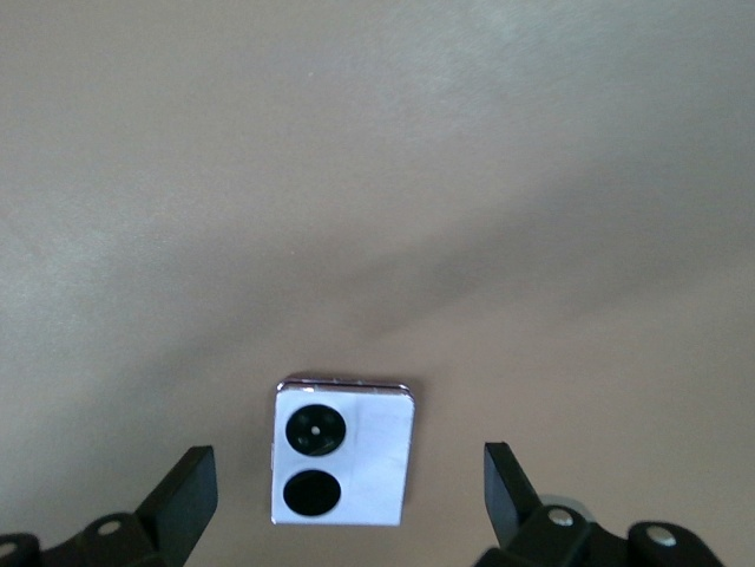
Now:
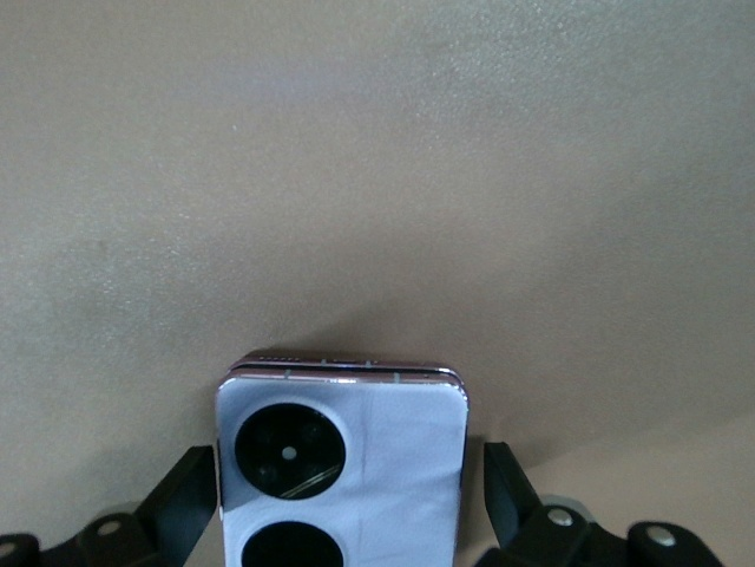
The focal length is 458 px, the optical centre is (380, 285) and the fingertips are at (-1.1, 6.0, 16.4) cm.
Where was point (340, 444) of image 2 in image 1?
[343, 426]
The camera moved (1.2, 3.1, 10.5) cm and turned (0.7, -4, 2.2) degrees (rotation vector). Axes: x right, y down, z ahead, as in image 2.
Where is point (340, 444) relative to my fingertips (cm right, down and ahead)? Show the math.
Match in image 1: (343, 426)
Lens distortion: small
With the camera's turn undone = (343, 426) rotated by (-0.7, 4, -2.2) degrees = (381, 432)
Disparity in x = 381 - 340 = 41 px
Pixels from centre = 381 - 380 = 1 px
Depth = (focal length * move right - pixels from centre * move ahead) / disparity = (458 * 1.2 - 1 * 10.5) / 41 = (549.6 - 10.5) / 41 = 539.1 / 41 = 13.1 cm
Right of the camera = (x - centre x) * depth / focal length = (340 - 380) * 13.1 / 458 = -1.1 cm
Down from the camera = (y - centre y) * depth / focal length = (444 - 285) * 13.1 / 458 = 4.5 cm
From the fingertips = (right, down, depth) - fingertips = (-1.1, 4.5, 13.1) - (-1.1, 6.0, 16.4) = (0.0, -1.5, -3.3) cm
Between the fingers? maybe
